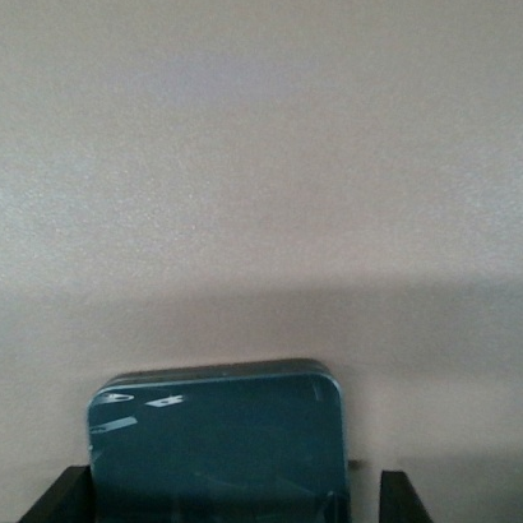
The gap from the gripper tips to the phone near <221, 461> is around 3 centimeters.
